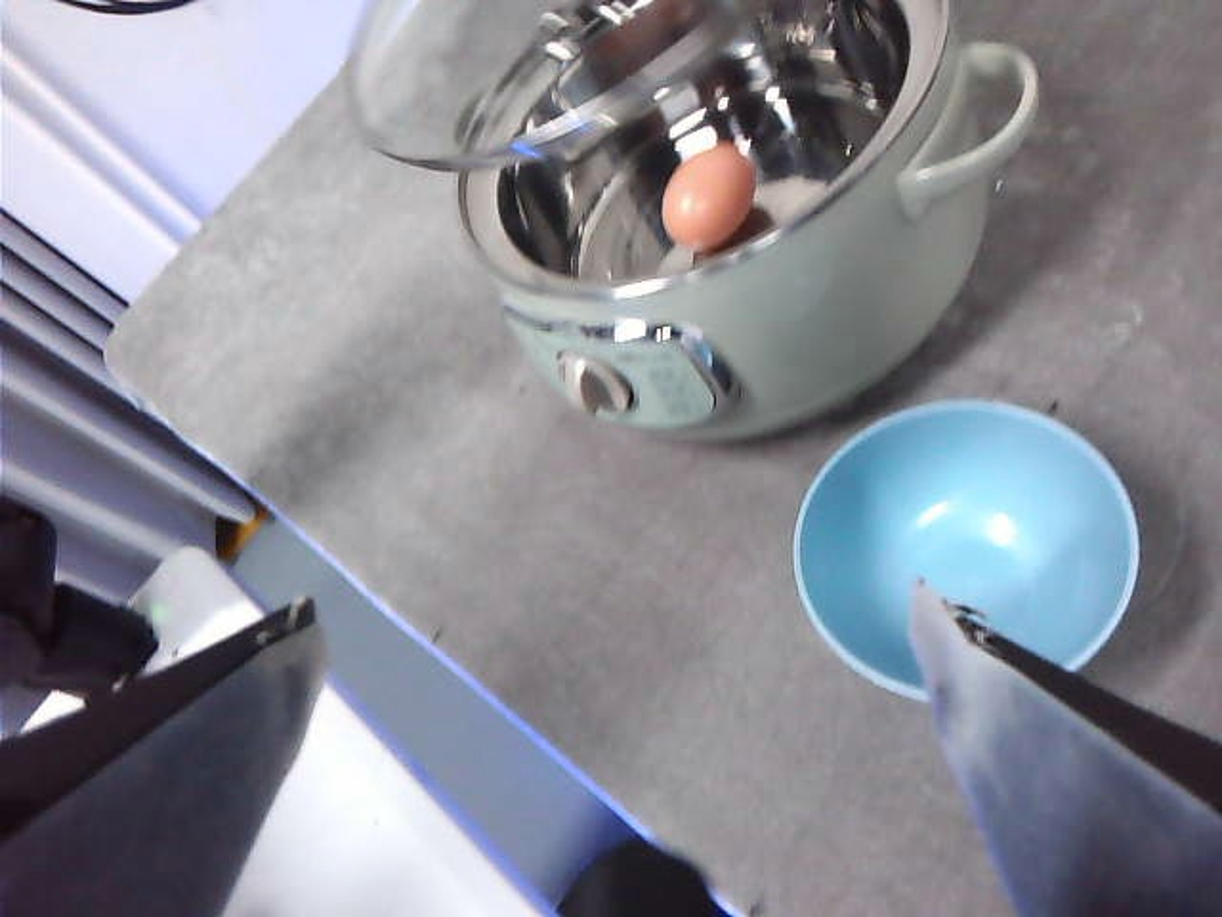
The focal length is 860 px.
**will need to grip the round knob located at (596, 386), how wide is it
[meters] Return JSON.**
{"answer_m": 0.035}

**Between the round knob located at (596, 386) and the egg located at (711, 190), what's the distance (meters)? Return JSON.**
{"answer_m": 0.121}

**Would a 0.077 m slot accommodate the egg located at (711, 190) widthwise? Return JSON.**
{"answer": true}

